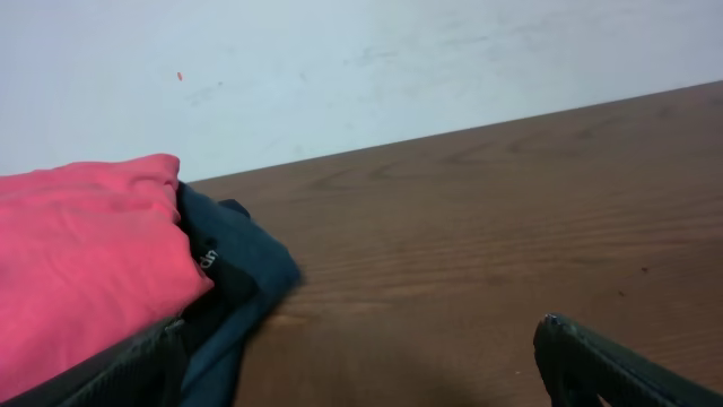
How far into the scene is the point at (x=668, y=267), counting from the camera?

12 in, roughly.

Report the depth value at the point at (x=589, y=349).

About 3 in from the camera.

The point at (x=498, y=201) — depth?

17 in or so.

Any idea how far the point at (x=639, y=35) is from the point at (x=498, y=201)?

Around 16 in, point to point.

